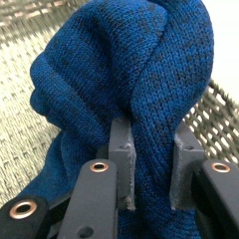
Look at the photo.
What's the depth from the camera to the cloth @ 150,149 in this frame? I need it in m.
about 0.088 m
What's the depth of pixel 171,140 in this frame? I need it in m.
about 0.087 m
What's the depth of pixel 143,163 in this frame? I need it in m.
about 0.091 m
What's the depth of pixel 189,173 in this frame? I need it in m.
about 0.080 m
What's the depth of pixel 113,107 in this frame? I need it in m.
about 0.109 m
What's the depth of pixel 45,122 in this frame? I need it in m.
about 0.254 m
